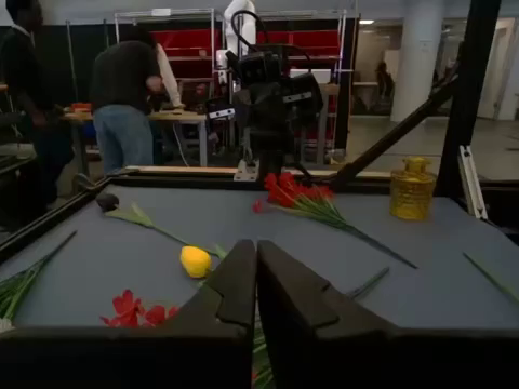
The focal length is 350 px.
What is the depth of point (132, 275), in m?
0.452
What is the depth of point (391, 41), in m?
4.659
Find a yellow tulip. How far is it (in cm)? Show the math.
Location: (195, 257)
Endpoints: (195, 246), (195, 277)
Span in the image = 277 - 246 = 31 px
Physical span ≈ 3.8 cm
Depth = focal length · physical span / span in the image = 350 · 3.8 / 31 = 42.9 cm
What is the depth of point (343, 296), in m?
0.070
